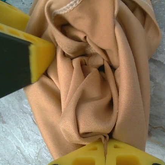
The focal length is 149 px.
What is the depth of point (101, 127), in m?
0.083
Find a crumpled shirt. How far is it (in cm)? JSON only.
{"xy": [95, 87], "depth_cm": 9.9}
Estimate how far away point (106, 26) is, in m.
0.099
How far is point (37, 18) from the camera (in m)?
0.130
